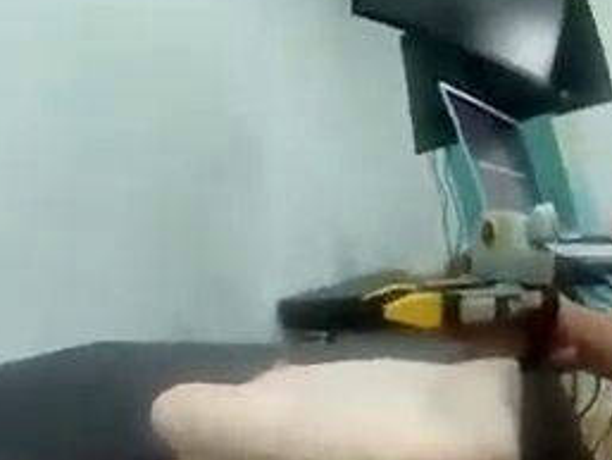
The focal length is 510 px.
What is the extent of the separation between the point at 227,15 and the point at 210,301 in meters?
0.77

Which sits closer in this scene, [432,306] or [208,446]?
[208,446]

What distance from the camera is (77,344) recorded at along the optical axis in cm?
76.0

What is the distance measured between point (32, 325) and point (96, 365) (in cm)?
18.6

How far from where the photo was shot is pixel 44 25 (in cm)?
74.3

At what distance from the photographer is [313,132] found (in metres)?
1.64

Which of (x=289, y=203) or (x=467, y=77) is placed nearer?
(x=467, y=77)

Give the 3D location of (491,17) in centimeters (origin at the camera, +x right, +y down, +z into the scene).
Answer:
(32.8, -34.5, 74.9)

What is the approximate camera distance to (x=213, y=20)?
122.5cm

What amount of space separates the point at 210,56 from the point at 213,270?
533 millimetres

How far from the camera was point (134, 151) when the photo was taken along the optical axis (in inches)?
36.62

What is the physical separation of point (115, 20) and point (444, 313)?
0.85m

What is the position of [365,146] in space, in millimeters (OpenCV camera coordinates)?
(253, -338, 2052)

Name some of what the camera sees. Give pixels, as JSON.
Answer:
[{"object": "pale pink towel", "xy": [344, 432]}]

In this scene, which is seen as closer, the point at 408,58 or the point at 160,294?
the point at 160,294

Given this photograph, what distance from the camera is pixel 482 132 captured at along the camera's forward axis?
777mm

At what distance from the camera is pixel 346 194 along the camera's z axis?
1.83 m

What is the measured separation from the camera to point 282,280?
139.7 centimetres
